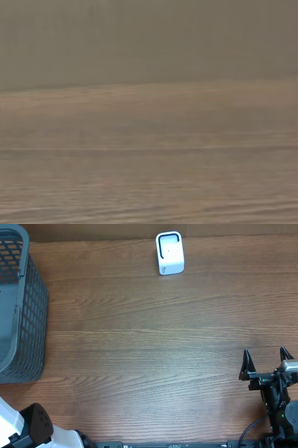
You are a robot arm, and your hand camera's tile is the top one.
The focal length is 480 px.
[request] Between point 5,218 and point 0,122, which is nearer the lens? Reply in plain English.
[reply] That would be point 5,218.
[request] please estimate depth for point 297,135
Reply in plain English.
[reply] I'd estimate 51.8 cm.
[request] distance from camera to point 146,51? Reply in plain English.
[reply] About 61.9 cm from the camera.
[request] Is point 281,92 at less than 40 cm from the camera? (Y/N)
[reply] N
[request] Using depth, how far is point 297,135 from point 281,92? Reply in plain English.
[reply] approx 10.1 cm
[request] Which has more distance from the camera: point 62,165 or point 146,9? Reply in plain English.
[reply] Looks like point 146,9.
